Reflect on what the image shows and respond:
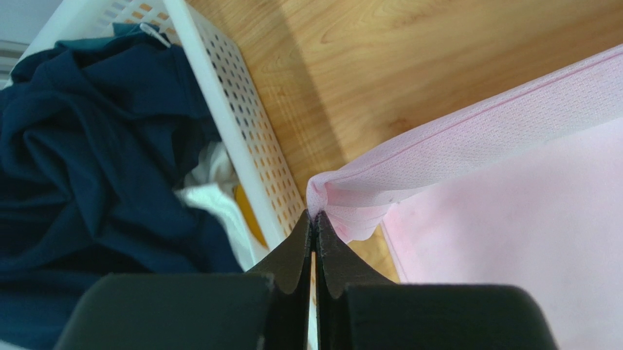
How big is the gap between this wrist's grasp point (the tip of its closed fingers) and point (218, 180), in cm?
11.0

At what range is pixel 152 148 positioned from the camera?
0.21 metres

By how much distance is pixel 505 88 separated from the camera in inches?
8.30

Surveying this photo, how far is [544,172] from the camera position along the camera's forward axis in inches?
8.29

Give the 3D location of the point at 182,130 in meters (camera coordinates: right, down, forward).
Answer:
(-0.095, -0.034, 0.225)

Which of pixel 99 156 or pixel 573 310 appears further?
pixel 573 310

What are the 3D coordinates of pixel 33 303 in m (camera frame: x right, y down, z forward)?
(-0.171, 0.076, 0.189)

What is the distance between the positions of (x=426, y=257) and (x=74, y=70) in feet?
0.90

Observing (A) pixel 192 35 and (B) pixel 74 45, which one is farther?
(B) pixel 74 45

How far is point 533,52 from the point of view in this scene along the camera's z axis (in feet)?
0.66

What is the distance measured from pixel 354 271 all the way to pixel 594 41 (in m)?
0.22

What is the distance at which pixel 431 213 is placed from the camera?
0.813ft

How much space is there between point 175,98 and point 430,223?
208 mm

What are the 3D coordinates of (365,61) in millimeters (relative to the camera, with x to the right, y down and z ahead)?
(39, -91, 247)

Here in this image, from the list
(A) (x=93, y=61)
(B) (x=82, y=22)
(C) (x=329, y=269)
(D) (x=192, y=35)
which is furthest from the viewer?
(B) (x=82, y=22)

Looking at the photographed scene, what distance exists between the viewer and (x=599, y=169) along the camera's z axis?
0.648 ft

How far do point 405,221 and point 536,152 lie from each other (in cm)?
10.3

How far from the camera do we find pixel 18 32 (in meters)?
0.33

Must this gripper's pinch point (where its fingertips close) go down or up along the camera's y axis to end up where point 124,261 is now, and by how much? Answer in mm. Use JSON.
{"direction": "down", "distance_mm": 39}

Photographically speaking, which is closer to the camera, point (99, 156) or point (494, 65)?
point (99, 156)

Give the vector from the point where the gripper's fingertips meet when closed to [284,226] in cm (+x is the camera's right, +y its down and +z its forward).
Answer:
(-2.1, 1.5, 7.1)

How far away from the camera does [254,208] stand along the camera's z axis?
0.19 metres

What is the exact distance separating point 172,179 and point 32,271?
0.10 meters

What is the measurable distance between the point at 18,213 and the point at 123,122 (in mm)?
84

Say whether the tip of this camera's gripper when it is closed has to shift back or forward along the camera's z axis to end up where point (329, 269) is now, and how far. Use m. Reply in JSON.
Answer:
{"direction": "back", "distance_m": 0.068}

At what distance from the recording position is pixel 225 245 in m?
0.23

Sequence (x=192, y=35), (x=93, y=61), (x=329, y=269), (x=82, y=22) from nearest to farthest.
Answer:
(x=329, y=269) < (x=192, y=35) < (x=93, y=61) < (x=82, y=22)
